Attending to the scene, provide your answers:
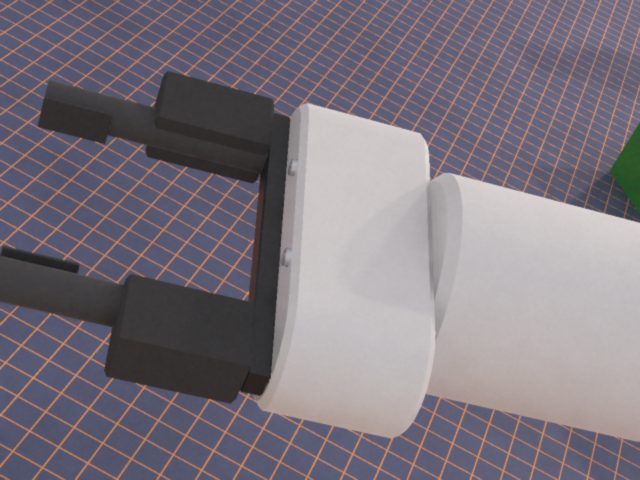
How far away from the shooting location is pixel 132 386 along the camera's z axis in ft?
1.593

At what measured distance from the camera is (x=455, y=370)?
34.6cm

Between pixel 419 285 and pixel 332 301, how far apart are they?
0.087 feet

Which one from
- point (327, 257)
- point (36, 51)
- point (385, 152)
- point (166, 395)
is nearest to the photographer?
point (327, 257)

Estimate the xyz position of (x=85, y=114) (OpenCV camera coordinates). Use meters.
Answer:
(-0.065, -0.035, 0.363)

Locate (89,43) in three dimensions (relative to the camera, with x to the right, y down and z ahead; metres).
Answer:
(-0.117, -0.100, 0.662)

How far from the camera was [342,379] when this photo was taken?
321 mm

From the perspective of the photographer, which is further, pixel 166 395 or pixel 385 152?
pixel 166 395

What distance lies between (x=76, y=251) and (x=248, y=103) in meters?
0.177

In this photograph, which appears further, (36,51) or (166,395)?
(36,51)

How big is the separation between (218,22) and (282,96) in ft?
0.229

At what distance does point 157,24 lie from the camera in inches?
27.70

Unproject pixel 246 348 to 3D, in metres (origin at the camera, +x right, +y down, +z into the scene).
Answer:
(-0.018, 0.027, 0.320)

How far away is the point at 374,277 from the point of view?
335mm

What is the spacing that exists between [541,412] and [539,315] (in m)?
0.034

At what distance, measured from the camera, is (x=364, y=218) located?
34.8cm

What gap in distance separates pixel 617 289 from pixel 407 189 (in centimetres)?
6.3

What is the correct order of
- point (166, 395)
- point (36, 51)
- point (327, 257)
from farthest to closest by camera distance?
point (36, 51) > point (166, 395) > point (327, 257)

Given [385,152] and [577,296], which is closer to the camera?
[577,296]

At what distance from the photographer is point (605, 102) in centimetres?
84.4

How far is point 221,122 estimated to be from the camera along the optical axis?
0.372 metres

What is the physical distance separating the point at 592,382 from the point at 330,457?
0.168 meters

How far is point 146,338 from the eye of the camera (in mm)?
312
